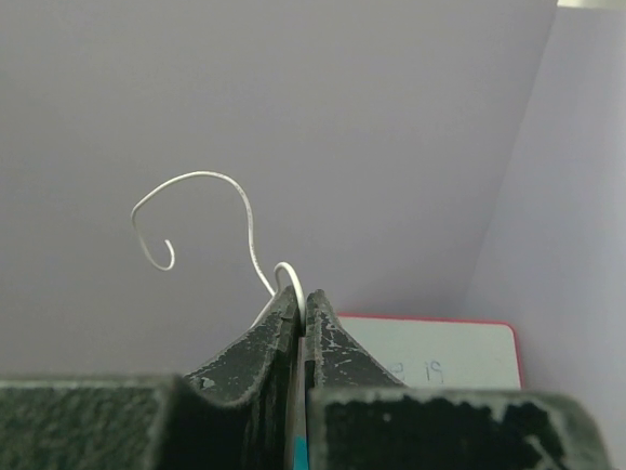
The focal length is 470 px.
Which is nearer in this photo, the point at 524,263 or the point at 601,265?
the point at 601,265

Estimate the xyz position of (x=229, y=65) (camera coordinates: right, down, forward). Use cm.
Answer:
(-11.7, -23.9, 66.5)

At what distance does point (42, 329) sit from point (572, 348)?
941 mm

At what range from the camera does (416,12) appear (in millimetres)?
756

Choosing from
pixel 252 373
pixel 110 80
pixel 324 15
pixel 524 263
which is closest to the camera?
pixel 252 373

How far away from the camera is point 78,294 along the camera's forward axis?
28.33 inches

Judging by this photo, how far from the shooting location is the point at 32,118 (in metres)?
0.595

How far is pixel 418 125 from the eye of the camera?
0.858m

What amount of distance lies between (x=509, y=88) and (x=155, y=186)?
695 mm

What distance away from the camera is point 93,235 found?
0.693 m

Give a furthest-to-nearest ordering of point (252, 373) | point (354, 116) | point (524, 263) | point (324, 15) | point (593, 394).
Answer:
point (524, 263) > point (593, 394) > point (354, 116) > point (324, 15) > point (252, 373)

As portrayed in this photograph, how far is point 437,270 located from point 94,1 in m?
0.817

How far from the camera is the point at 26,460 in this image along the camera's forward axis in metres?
0.031

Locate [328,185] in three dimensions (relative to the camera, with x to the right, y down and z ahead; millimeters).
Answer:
(27, -87, 832)

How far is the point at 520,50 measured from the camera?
883 millimetres

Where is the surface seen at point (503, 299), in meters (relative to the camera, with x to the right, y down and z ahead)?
(0.429, 0.145, 1.035)

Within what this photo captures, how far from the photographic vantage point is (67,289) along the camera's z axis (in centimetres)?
70.9

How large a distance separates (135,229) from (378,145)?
43.6cm

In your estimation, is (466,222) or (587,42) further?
(466,222)

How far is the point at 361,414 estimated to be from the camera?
0.032 metres

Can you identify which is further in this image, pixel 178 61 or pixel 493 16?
pixel 493 16

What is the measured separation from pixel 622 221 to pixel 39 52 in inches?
36.20

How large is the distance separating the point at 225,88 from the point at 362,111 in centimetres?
24.1
